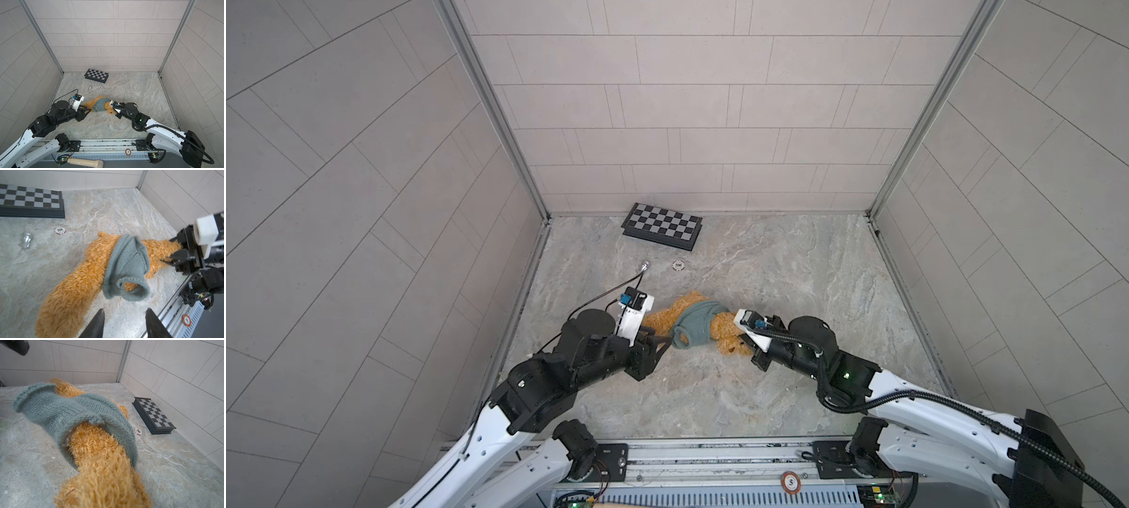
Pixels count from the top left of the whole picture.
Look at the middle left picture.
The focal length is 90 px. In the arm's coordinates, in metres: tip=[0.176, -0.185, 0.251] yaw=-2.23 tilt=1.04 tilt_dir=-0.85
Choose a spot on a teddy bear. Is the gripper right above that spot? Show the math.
Teddy bear: at (76, 286)
Going straight down, the gripper lands at: (100, 318)
Gap right in the image ~ -0.056 m
Gap up in the image ~ 0.034 m
Image right, in the arm's axes = (cos(yaw), sin(yaw)) = (cos(-2.23), sin(-2.23)) = (-0.612, -0.790)
Image up, in the arm's axes = (-sin(yaw), cos(yaw)) = (0.790, -0.612)
Move = gap right * image right + gap up * image up = -0.056 * (-0.612, -0.790) + 0.034 * (0.790, -0.612) = (0.061, 0.023) m
Target = tip + move = (0.176, -0.185) + (0.061, 0.023) = (0.237, -0.162) m
Length of the move = sqrt(0.061**2 + 0.023**2) = 0.065 m
Lined up (within 0.02 m)? 0.065 >= 0.02, so no
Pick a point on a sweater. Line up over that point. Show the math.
Sweater: at (126, 260)
Going straight down, the gripper lands at: (100, 318)
Gap right in the image ~ 0.013 m
Gap up in the image ~ 0.075 m
Image right, in the arm's axes = (cos(yaw), sin(yaw)) = (cos(-2.23), sin(-2.23)) = (-0.612, -0.790)
Image up, in the arm's axes = (-sin(yaw), cos(yaw)) = (0.790, -0.612)
Move = gap right * image right + gap up * image up = 0.013 * (-0.612, -0.790) + 0.075 * (0.790, -0.612) = (0.051, -0.056) m
Target = tip + move = (0.176, -0.185) + (0.051, -0.056) = (0.227, -0.241) m
Length of the move = sqrt(0.051**2 + (-0.056)**2) = 0.076 m
Lined up already (within 0.02 m)? 0.076 >= 0.02, so no
